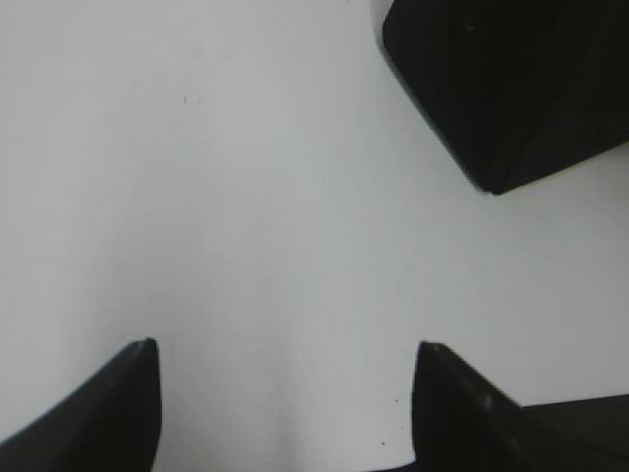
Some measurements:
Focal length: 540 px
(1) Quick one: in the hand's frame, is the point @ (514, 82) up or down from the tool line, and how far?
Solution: 1.6 inches up
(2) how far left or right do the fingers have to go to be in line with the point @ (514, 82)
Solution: 5.5 inches to the right
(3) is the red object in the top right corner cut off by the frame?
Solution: The object up there is black, not red, and yes, the frame cuts it off.
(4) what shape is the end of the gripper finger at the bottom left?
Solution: It tapers to a blunt, slightly rounded tip.
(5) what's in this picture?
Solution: A mostly bare, pale surface with a black angular object partly in view at the top right and two dark gripper fingers at the bottom edge.
